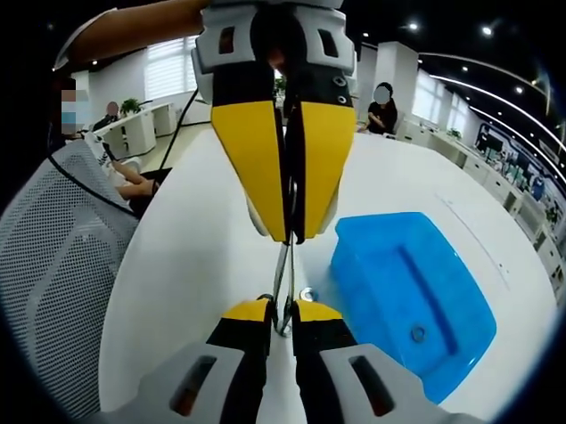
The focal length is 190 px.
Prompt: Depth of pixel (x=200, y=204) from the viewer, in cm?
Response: I'd say 24.6 cm.

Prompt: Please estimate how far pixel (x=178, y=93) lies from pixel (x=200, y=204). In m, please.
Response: Close to 4.558 m.

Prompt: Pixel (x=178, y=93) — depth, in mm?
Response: That's 3170 mm.

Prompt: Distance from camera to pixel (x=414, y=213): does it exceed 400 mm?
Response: no

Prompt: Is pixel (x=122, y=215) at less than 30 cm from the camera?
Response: yes

